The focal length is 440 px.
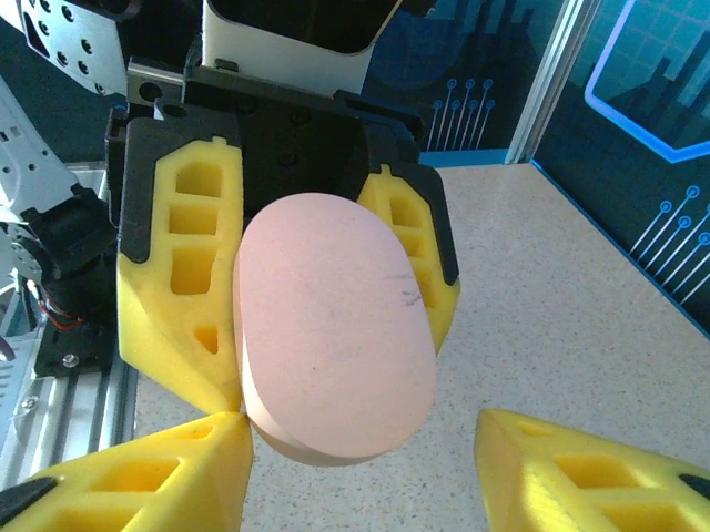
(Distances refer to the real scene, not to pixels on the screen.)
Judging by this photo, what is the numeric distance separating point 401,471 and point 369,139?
362 mm

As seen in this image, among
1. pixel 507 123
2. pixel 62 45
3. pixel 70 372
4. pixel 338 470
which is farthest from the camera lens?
pixel 507 123

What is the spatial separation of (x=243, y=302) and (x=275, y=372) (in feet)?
0.051

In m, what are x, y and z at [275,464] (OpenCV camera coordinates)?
(-0.075, 0.180, 0.400)

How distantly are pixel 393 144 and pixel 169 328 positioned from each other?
0.083 metres

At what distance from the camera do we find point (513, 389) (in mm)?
486

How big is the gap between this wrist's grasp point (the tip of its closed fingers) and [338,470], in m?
0.345

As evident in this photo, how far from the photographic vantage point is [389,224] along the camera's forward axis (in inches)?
4.76

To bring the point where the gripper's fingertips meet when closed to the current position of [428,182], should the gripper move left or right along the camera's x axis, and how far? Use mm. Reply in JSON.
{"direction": "right", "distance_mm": 20}

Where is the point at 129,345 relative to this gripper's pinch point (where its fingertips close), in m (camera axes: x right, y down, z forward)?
(-0.052, -0.018, 0.002)

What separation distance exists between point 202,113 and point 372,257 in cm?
5.8

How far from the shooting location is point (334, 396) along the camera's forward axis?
81mm

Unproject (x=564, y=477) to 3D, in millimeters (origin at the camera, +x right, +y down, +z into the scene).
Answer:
(30, 30, 62)

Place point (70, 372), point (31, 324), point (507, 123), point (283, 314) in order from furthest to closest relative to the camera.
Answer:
point (507, 123) > point (31, 324) > point (70, 372) > point (283, 314)

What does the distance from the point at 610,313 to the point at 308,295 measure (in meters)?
0.617

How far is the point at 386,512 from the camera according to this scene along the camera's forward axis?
1.250 feet

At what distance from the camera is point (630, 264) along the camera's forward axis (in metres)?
0.672

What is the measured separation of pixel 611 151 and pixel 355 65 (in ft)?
2.428

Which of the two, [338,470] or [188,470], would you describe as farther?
[338,470]

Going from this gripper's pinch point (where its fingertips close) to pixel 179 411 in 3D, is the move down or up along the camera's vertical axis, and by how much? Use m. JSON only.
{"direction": "down", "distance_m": 0.105}

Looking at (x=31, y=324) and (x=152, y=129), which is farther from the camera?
(x=31, y=324)

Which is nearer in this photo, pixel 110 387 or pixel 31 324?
pixel 110 387

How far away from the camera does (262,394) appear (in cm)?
7.7

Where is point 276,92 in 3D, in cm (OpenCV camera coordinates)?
(-2.3, -5.2, 12.5)

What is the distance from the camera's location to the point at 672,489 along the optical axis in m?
0.059

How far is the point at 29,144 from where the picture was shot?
1.197ft

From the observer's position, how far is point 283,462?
0.402m
